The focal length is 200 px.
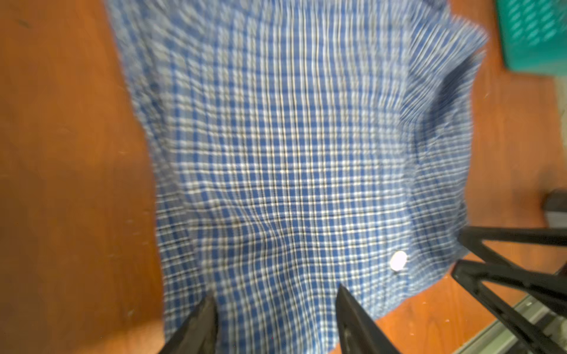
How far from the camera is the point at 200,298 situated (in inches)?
4.61

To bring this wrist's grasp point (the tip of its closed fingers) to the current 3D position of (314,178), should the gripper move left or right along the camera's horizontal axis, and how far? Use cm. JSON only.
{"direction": "right", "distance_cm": 2.3}

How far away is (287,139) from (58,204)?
126 millimetres

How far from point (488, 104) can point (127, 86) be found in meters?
0.41

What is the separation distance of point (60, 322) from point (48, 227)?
46 millimetres

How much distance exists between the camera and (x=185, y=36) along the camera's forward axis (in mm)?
102

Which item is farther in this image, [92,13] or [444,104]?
[444,104]

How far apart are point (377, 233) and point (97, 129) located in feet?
0.61

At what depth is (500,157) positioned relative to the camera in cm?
27.4

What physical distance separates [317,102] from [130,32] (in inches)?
4.27

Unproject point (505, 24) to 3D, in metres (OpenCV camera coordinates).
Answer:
(0.318, -0.209, 0.280)

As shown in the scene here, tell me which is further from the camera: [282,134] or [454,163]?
[454,163]

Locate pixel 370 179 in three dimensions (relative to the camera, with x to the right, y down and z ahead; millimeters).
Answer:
(62, -2, 136)

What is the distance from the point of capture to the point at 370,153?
13.4cm

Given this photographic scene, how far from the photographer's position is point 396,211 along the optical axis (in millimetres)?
148

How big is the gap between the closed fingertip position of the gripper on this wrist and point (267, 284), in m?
0.02

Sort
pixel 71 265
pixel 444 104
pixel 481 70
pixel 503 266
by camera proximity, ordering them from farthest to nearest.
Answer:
pixel 481 70 → pixel 444 104 → pixel 503 266 → pixel 71 265

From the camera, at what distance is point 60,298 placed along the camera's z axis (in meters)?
0.10

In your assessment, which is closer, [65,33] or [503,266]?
[65,33]

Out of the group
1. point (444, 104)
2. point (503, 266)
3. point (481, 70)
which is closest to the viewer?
point (503, 266)

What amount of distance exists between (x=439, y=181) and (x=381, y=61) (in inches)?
4.70

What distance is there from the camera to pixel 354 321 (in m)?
0.07

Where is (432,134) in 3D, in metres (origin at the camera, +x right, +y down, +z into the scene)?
(0.138, -0.041, 0.179)

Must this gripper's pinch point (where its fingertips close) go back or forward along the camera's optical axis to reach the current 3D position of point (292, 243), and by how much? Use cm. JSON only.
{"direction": "forward", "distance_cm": 3.0}

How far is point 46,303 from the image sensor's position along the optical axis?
0.10 m

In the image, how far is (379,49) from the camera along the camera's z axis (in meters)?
0.13

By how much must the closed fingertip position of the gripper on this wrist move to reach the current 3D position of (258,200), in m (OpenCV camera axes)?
(-0.012, -0.041, 0.022)
